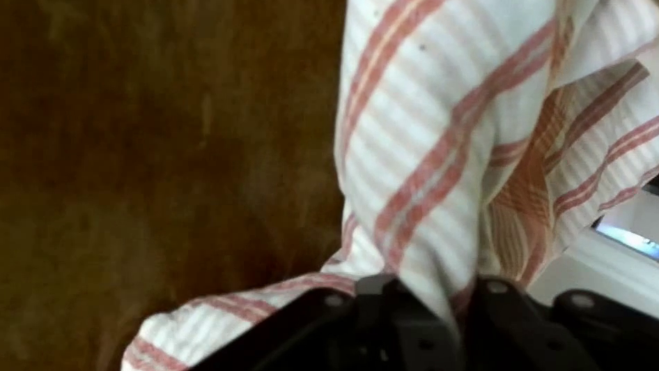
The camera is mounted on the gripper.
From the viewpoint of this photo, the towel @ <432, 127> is 10.3 centimetres away.
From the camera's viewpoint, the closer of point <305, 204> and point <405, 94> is point <405, 94>.
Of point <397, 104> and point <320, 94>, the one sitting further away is point <320, 94>.
